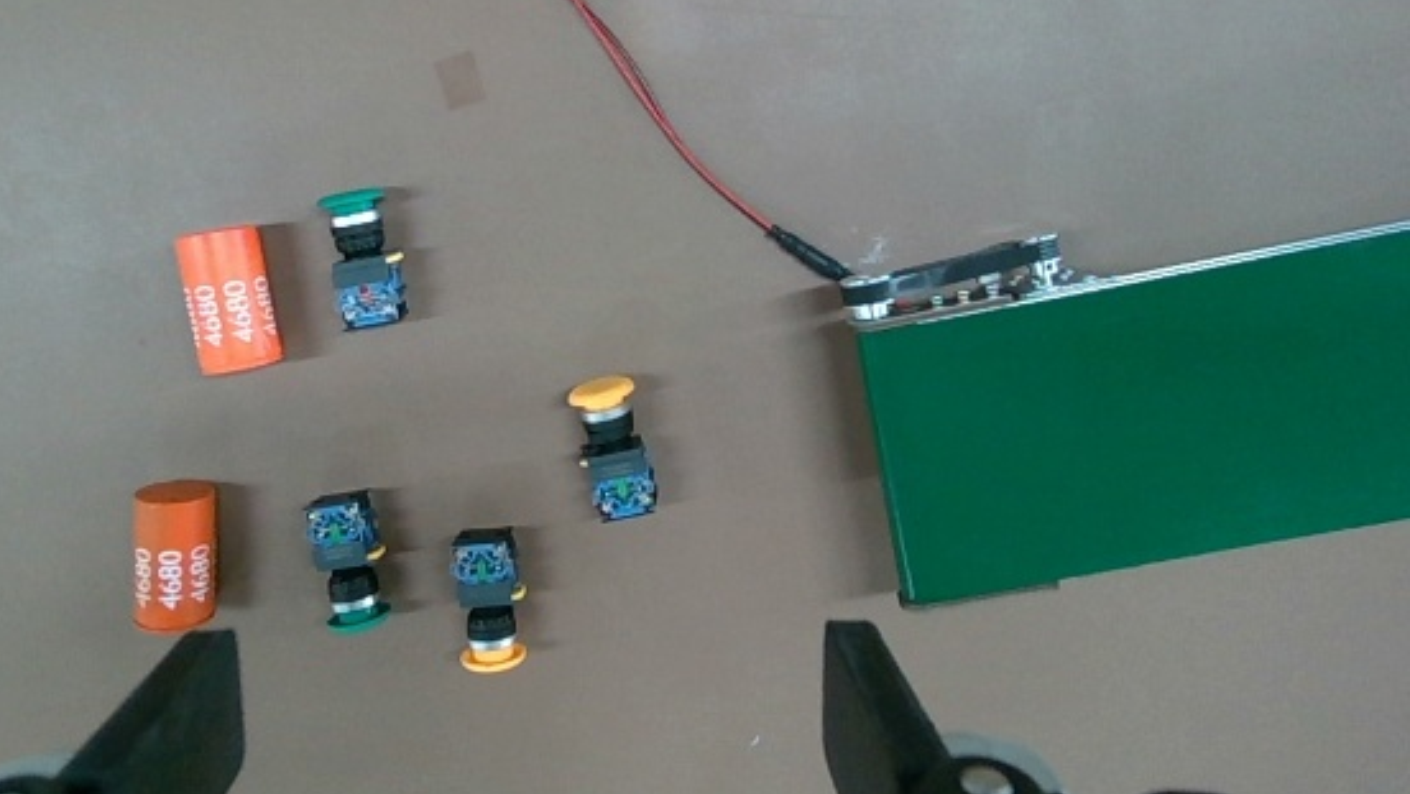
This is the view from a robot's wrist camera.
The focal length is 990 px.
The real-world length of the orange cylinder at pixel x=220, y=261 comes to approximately 0.08 meters.
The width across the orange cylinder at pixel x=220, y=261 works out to 0.05 meters.
